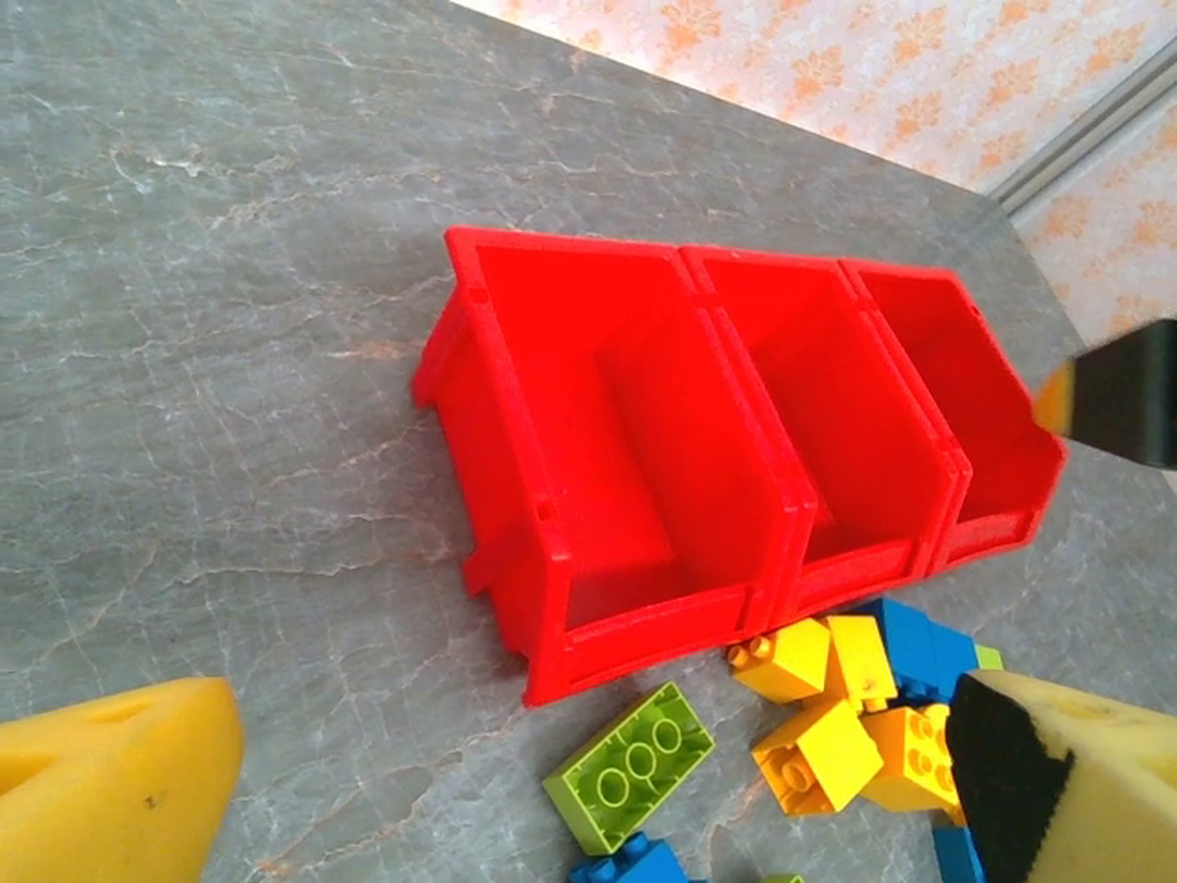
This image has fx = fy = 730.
### If you rotated the image a half turn, which side of the green brick @ (607, 790) would the orange-yellow brick @ (819, 758) be on, left or right?
left

### If a card slides sideways across the lens and the green brick @ (607, 790) is still visible after the blue brick @ (949, 841) is hidden, which side did the card come from, right or left?
right

### If the blue brick @ (949, 841) were knocked straight sideways toward the closer of the photo's left and right edges, which edge would it head for, left or right?
right

